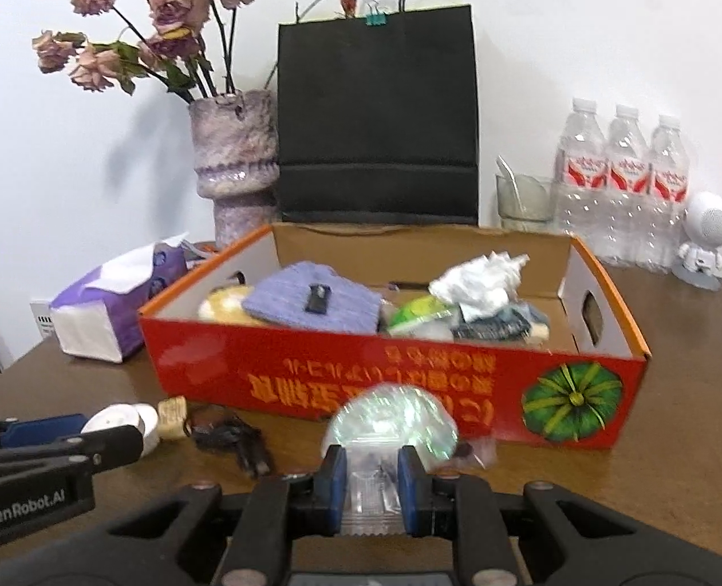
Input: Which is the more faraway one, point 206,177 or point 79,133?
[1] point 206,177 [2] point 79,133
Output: 2
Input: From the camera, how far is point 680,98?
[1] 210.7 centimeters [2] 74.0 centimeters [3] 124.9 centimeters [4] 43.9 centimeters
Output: 4
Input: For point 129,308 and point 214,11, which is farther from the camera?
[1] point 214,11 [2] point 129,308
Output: 1
